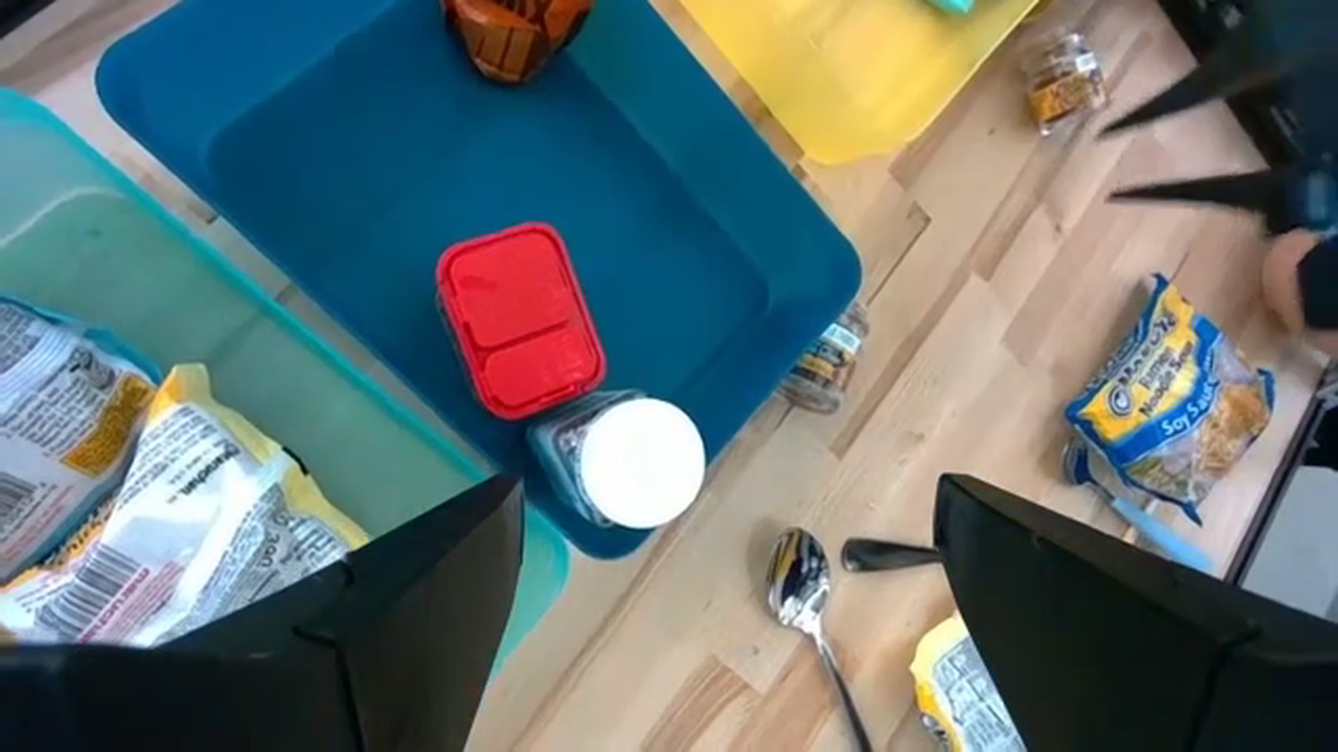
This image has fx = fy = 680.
Sliding the blue tray at pixel x=314, y=105 straight sideways out of the frame, which way is the shorter trip, right or left?
left

Suppose the blue tray at pixel x=314, y=105 gets bumped rightward in the photo. Does that move it toward the centre?
yes

